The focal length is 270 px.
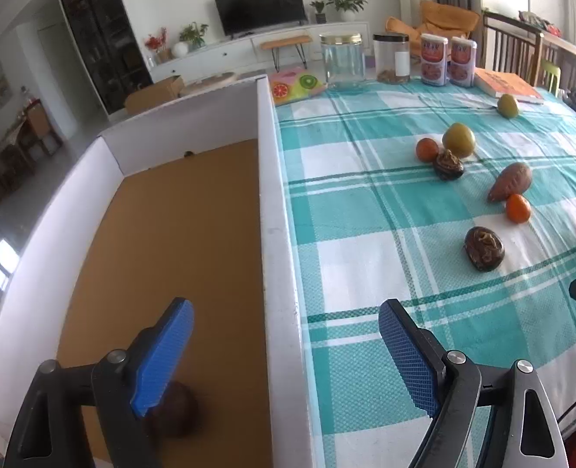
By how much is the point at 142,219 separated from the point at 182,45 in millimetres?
2816

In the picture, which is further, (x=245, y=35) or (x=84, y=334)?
(x=245, y=35)

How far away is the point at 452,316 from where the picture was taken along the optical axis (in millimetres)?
189

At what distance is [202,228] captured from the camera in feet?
0.964

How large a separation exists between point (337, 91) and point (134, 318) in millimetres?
537

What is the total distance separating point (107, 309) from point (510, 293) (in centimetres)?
41.2

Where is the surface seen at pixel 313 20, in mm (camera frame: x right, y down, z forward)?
(271, -2192, 2106)

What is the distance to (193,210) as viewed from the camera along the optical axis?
316 millimetres

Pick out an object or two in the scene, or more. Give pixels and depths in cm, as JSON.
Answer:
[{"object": "white box", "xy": [274, 210], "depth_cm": 15.7}]

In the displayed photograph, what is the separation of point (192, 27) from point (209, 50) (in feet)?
1.185

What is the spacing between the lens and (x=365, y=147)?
1.164 feet

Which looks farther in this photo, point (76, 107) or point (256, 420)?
point (76, 107)

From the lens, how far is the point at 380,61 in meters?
0.489

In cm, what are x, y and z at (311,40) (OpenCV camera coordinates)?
(22.8, -180.4, 202.4)

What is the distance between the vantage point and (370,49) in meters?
2.249

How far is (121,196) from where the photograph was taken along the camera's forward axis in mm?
373

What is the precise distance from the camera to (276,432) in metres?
0.080
